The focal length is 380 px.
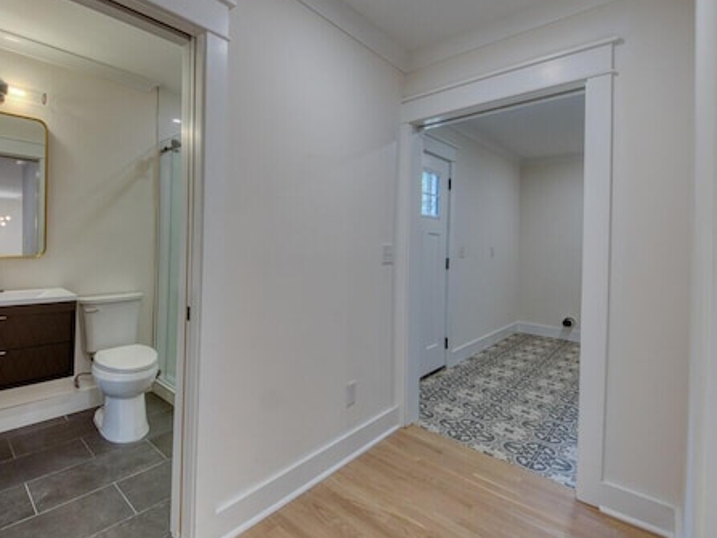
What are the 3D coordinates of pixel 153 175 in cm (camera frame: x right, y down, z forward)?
(-167, -76, 280)

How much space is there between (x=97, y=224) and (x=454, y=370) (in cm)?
342

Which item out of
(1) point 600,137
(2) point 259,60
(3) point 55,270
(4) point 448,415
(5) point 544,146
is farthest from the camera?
(5) point 544,146

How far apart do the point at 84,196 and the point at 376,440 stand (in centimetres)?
258

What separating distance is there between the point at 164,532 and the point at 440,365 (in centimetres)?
283

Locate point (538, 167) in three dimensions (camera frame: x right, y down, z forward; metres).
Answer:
(2.33, -1.39, 5.46)

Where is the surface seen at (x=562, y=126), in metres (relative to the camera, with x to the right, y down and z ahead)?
(1.93, -1.42, 3.99)

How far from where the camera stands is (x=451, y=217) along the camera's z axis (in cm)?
396

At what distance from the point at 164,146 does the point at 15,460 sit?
7.33ft

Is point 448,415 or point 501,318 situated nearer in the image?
point 448,415

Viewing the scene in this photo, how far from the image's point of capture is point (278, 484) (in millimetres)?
1801

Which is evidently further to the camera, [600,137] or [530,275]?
[530,275]

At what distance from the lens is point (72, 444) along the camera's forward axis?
209 cm

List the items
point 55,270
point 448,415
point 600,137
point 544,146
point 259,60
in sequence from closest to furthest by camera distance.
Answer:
point 259,60, point 600,137, point 55,270, point 448,415, point 544,146

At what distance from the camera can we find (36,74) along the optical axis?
212 cm

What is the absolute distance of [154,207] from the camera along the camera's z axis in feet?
9.29

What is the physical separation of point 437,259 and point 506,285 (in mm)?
1952

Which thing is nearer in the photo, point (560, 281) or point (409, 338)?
point (409, 338)

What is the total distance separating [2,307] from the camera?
1928 millimetres

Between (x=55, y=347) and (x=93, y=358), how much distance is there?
0.26 m

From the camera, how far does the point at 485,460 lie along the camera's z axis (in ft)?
7.81

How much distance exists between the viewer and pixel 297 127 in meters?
1.75

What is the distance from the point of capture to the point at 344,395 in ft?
7.20
